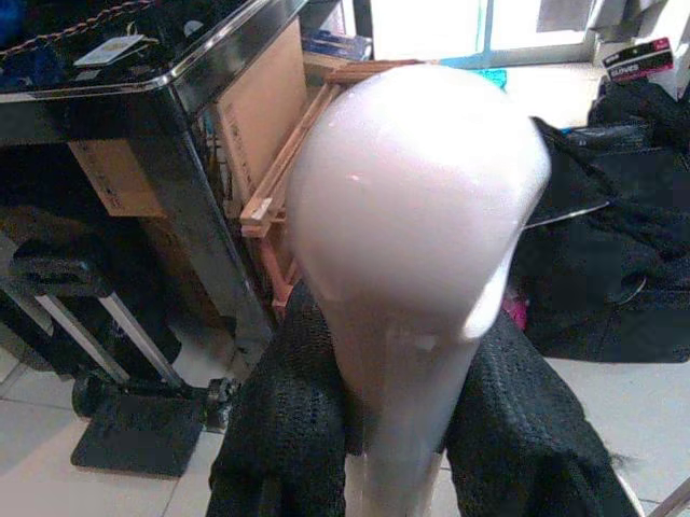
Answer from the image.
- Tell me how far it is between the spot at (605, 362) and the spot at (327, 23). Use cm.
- It comes to 127.0 centimetres.
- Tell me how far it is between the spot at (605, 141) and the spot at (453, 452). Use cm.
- It comes to 115.4 centimetres.
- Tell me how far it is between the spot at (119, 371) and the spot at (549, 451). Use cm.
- It comes to 101.4 centimetres.
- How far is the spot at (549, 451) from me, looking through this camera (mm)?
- I'd estimate 55 millimetres.
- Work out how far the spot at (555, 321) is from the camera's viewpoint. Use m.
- Looks like 0.857 metres.
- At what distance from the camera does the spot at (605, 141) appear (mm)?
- 1022 millimetres from the camera.
